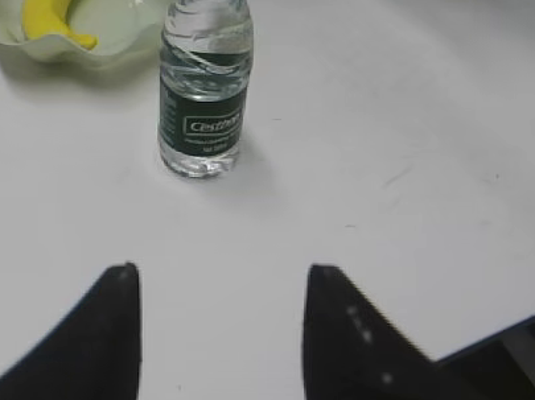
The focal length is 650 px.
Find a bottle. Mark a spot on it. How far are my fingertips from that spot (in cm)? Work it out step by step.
Where the fingertips would meet: pixel (220, 306), depth: about 12.0 cm
Bottle: pixel (209, 34), depth: about 36.9 cm
Ahead = object depth - fingertip depth = 36.9 - 12.0 = 24.9 cm
Right of the fingertips: about -0.2 cm
Down from the fingertips: about -8.9 cm
Distance = sqrt(ahead^2 + right^2 + down^2) = sqrt(24.9^2 + (-0.2)^2 + (-8.9)^2) = 26.4 cm
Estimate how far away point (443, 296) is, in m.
0.406
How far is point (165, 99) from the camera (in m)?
0.416
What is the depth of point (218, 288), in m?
0.401
